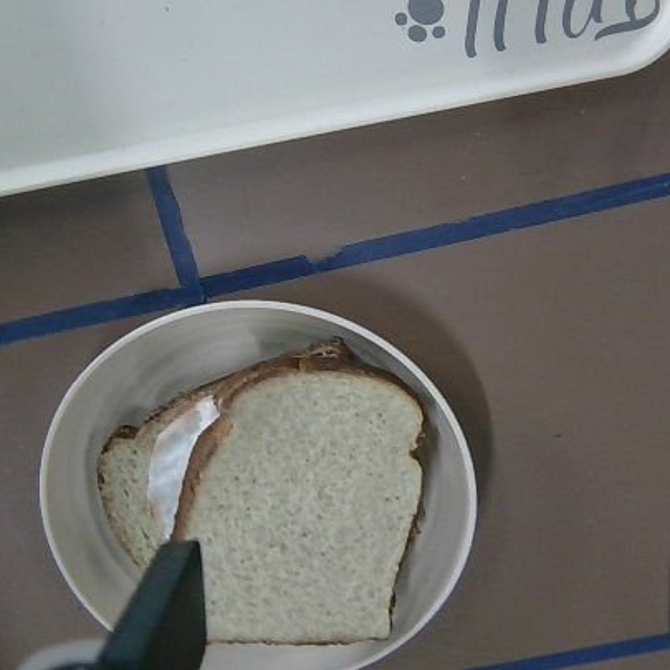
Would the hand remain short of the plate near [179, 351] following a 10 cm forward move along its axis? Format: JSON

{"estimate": true}

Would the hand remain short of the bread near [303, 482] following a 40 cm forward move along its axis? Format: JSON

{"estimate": false}

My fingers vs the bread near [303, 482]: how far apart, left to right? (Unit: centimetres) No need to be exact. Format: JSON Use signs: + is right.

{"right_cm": -4}

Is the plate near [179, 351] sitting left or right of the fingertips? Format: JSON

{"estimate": "left"}

